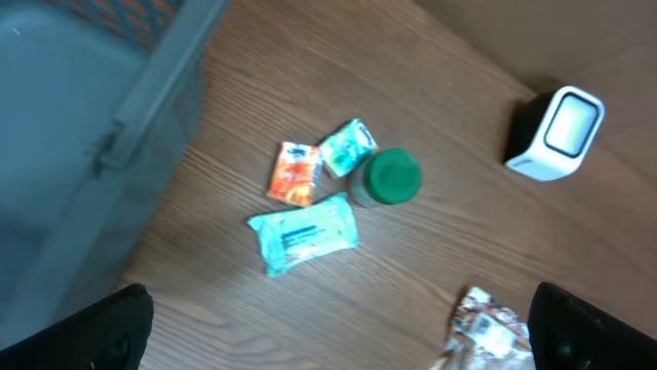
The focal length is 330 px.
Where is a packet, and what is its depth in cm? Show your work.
Position in the image: (304, 232)
Edges: (261, 247), (353, 214)
Span in pixels = sqrt((353 - 261)^2 + (247 - 214)^2) = 98 px
Real span ≈ 12.6 cm
Depth = focal length * real span / span in pixels = 330 * 12.6 / 98 = 42.4 cm
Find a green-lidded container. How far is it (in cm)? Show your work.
Position in the image: (386, 179)
Edges: (381, 151), (388, 205)
Span in pixels = sqrt((388 - 381)^2 + (205 - 151)^2) = 54 px
Real span ≈ 6.3 cm
Depth = focal length * real span / span in pixels = 330 * 6.3 / 54 = 38.5 cm
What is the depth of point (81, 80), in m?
0.377
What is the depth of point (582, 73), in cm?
49.9
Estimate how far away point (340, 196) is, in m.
0.447
